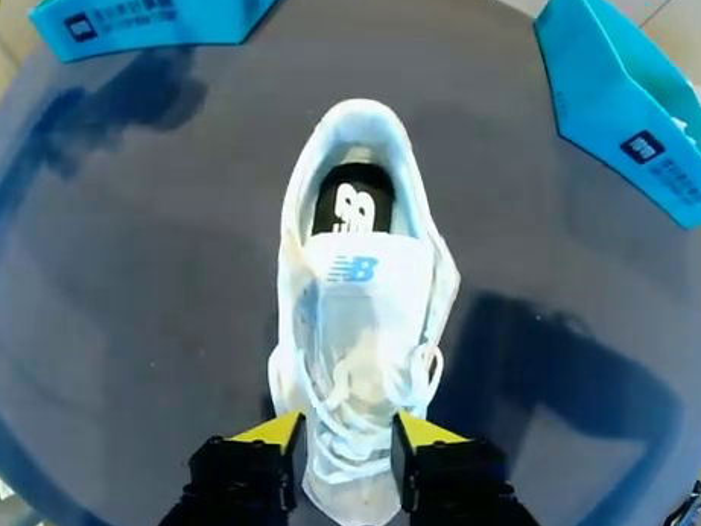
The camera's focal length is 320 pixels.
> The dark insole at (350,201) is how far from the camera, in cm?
19.0
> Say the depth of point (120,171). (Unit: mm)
259
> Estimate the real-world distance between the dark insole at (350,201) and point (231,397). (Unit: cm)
17.6
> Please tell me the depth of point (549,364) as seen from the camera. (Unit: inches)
10.3
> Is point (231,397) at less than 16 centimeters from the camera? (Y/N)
N
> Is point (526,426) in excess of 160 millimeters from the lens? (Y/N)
Y
